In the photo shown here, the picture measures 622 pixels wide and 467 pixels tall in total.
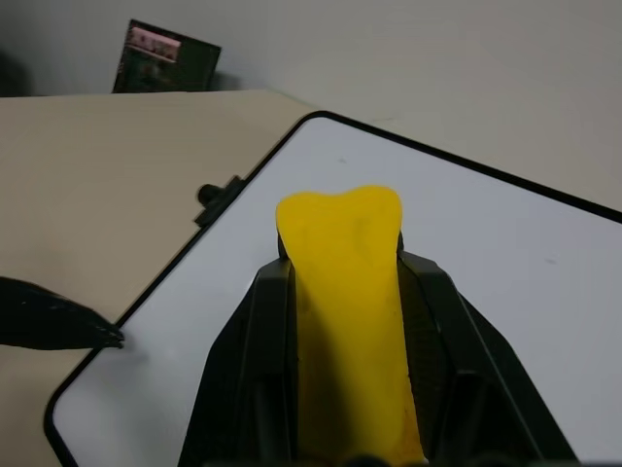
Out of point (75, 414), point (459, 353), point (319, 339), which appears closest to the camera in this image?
point (459, 353)

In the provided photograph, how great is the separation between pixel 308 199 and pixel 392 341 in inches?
1.74

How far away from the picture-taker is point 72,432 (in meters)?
0.122

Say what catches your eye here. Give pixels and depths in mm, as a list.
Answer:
- yellow block [344, 293]: 93 mm

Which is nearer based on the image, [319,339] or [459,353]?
[459,353]

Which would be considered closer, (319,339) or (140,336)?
(319,339)

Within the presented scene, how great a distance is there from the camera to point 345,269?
9.5 cm

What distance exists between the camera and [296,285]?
9.4 cm

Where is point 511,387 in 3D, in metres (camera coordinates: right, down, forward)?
(0.033, 0.025, 0.061)

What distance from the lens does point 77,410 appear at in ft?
0.418

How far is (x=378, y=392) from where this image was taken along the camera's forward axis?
85 millimetres

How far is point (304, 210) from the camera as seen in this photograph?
0.106 meters

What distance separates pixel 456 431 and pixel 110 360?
12.0cm

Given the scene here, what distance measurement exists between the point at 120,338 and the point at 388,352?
0.321 feet

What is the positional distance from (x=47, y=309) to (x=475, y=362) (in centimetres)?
13.5

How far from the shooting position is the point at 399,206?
10.5 centimetres

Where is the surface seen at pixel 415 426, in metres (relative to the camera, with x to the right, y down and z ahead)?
(0.024, 0.042, 0.083)

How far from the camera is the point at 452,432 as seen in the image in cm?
6.6
